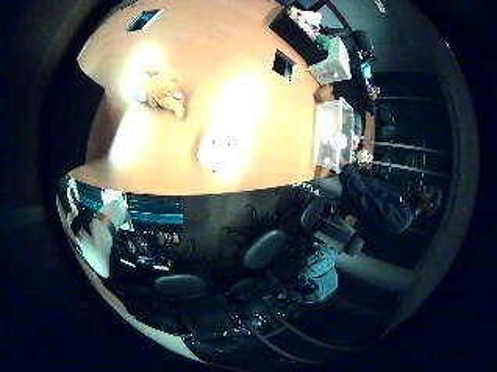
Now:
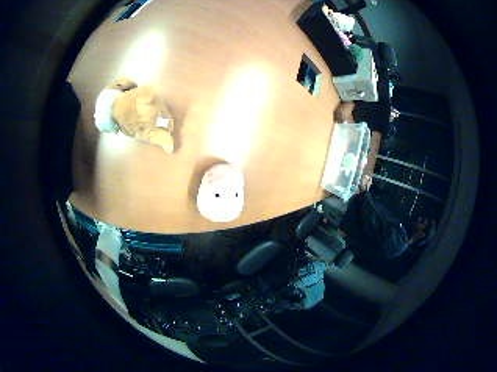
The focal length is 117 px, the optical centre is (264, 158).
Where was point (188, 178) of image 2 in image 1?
[193, 141]
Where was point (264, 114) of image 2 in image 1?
[249, 95]
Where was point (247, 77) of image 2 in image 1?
[234, 69]
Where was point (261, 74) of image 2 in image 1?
[244, 67]
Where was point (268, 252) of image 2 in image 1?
[274, 242]
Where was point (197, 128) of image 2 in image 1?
[200, 104]
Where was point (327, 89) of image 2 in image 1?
[304, 76]
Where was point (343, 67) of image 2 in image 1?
[316, 56]
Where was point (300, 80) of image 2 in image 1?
[279, 71]
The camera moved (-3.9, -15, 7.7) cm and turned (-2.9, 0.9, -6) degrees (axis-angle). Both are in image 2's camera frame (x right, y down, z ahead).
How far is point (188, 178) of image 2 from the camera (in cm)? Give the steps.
Match in image 1: (193, 141)
Lens distortion: too large to triangulate
Depth ≈ 26.4 cm
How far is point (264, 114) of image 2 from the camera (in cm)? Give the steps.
Match in image 1: (249, 95)
Lens distortion: too large to triangulate
Depth ≈ 34.8 cm
